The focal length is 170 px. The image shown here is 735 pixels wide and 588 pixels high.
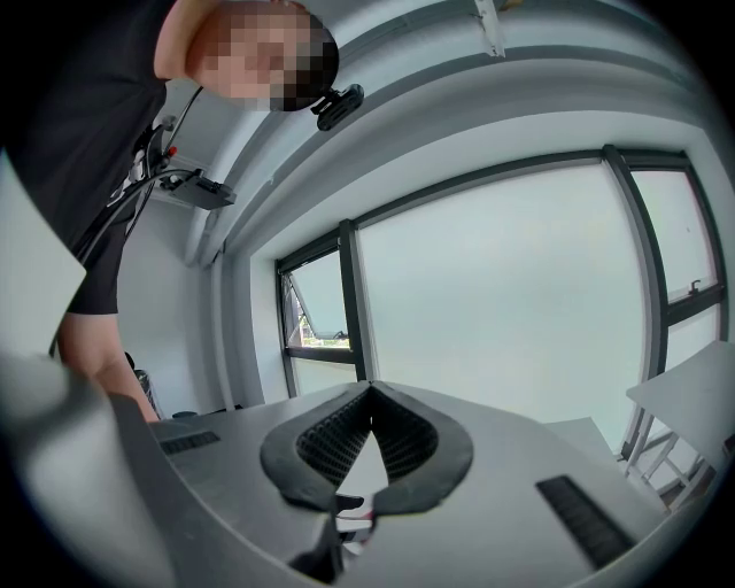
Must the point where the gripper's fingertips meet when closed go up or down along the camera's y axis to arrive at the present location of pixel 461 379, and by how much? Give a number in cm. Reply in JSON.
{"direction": "down", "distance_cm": 38.8}

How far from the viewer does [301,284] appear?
158.6 centimetres

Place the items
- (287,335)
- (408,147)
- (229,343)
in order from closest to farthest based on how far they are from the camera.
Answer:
(408,147)
(287,335)
(229,343)

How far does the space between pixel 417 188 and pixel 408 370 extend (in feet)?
3.313

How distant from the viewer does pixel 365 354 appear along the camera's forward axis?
990mm

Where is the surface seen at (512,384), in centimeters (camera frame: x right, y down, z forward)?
(69.2, 43.5, 63.8)

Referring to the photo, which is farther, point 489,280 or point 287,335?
point 287,335

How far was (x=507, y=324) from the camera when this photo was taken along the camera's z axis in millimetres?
672

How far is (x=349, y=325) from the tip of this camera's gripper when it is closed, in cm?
94.0

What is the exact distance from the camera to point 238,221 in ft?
4.166

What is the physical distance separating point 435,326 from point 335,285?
2.652 feet

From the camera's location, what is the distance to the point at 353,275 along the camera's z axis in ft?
3.365

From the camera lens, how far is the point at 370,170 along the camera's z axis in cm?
67.1

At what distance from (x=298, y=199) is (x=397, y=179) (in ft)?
2.019

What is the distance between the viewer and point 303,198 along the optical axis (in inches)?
36.22

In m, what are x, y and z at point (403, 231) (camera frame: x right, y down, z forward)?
(0.199, -0.362, 0.958)

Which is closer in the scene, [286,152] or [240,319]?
[286,152]

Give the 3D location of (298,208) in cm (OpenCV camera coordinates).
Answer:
(-43.0, -51.9, 94.5)

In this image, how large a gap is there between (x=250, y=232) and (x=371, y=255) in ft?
3.860

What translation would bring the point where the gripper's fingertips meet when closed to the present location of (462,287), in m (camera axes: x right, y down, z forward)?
(0.463, -0.084, 0.684)

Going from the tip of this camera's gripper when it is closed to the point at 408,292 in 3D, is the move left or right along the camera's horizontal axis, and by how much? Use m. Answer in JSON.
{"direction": "right", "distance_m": 0.224}

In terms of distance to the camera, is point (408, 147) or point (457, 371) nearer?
point (408, 147)

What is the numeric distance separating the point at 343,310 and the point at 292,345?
63.6cm

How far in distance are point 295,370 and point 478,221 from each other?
1780 mm

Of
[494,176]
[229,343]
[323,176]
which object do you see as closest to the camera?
[494,176]

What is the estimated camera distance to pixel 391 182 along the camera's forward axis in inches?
30.04

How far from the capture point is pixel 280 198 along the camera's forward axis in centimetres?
104.5
